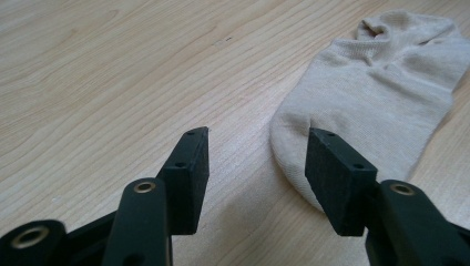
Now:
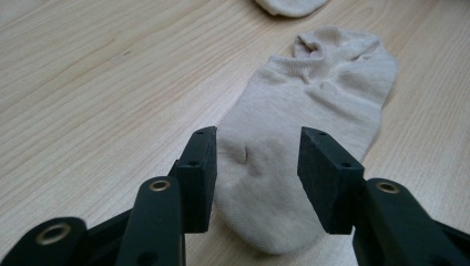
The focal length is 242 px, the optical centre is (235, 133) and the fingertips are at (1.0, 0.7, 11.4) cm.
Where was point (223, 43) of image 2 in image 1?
[319, 30]
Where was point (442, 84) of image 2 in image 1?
out of view
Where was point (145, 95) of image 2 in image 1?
[250, 76]
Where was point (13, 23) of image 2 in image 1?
[131, 15]
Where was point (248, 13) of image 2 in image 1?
[341, 2]
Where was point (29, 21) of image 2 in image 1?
[142, 13]
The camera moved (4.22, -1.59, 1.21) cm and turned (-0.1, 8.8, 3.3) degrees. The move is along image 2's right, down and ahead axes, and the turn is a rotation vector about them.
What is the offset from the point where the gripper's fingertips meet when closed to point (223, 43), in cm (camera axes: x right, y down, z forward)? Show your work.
Same point in image 1: (319, 30)
Lens distortion: small
Without the rotation = (319, 30) rotated by (0.1, -8.8, -3.3) degrees = (273, 30)
Shift in x = 273 - 223 = 50 px
Pixels from centre = 273 - 235 = 38 px
Depth = (focal length * move right - pixels from centre * move ahead) / shift = (242 * 4.22 - 38 * 1.21) / 50 = (1021.24 - 45.98) / 50 = 975.26 / 50 = 19.5 cm
Right of the camera = (x - centre x) * depth / focal length = (223 - 235) * 19.5 / 242 = -1.0 cm
Down from the camera = (y - centre y) * depth / focal length = (43 - 133) * 19.5 / 242 = -7.3 cm
From the fingertips = (right, down, depth) - fingertips = (-1.0, -7.3, 19.5) - (1.0, 0.7, 11.4) = (-2.0, -8.0, 8.1) cm
Would the fingertips close on that exact spot? no
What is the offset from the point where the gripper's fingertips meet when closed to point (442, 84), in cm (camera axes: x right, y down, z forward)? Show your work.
Same point in image 1: out of view, so can't triangulate
Depth by eye ≈ 17.9 cm
Right of the camera ≈ 15.6 cm
Down from the camera ≈ -3.6 cm
From the fingertips = (right, down, depth) - fingertips = (15.6, -3.6, 17.9) - (1.0, 0.7, 11.4) = (14.6, -4.3, 6.5) cm
Would the fingertips close on that exact spot? no
